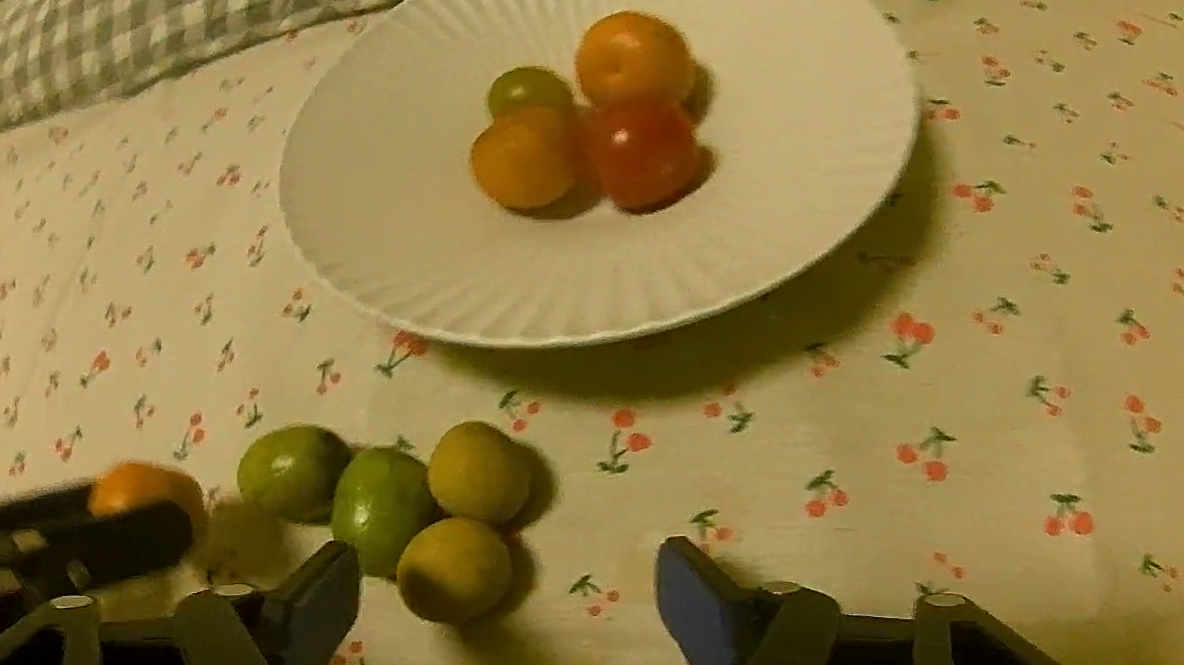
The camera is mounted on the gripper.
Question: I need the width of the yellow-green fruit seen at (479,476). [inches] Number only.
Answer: 1.0

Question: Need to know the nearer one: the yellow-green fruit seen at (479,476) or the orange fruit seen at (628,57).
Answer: yellow-green fruit

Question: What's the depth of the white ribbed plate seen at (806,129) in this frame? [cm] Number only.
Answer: 21.5

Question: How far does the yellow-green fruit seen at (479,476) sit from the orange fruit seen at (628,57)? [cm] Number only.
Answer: 14.8

